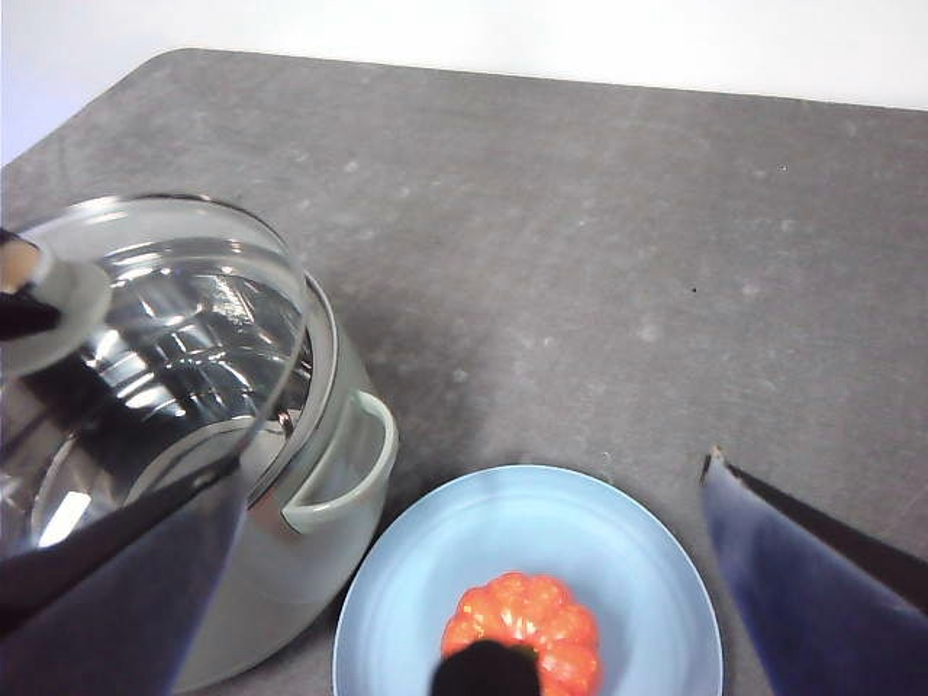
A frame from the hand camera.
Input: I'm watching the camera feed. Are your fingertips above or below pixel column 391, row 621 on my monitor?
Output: above
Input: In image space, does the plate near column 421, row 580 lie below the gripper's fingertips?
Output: yes
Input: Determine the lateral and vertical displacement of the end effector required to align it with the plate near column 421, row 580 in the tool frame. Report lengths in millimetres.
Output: 32 millimetres to the left / 196 millimetres down
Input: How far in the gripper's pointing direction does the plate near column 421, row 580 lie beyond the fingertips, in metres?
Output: 0.195 metres
